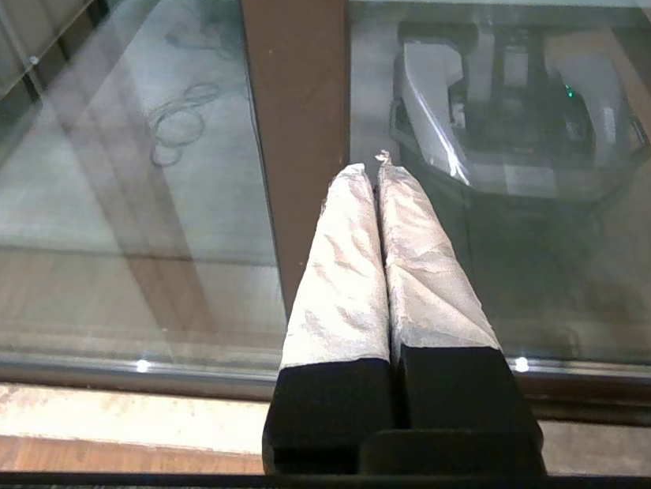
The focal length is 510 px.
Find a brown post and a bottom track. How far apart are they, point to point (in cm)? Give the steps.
Brown post: pixel (295, 78), depth ≈ 46.7 cm
Bottom track: pixel (57, 375), depth ≈ 102.9 cm
Difference in the image plane ≈ 68.6 cm
Depth difference = 102.9 - 46.7 = 56.2 cm
Straight-line distance = sqrt(difference in the image plane^2 + depth difference^2) = sqrt(68.6^2 + 56.2^2) = 88.7 cm
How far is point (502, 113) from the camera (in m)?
0.550
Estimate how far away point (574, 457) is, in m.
0.931
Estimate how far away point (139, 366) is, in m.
1.029
